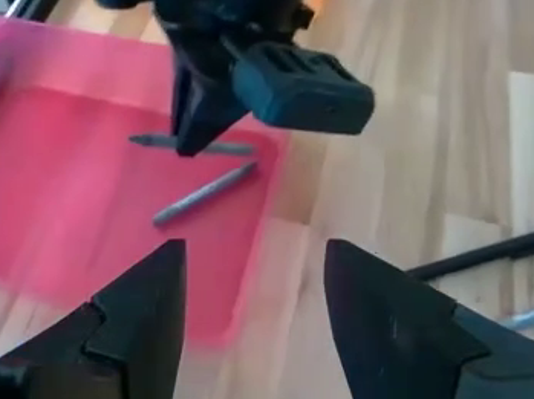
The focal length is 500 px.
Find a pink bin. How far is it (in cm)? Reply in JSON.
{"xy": [6, 188], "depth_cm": 37.4}
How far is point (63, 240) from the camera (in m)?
0.350
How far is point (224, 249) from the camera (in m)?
0.338
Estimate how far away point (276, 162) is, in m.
0.369
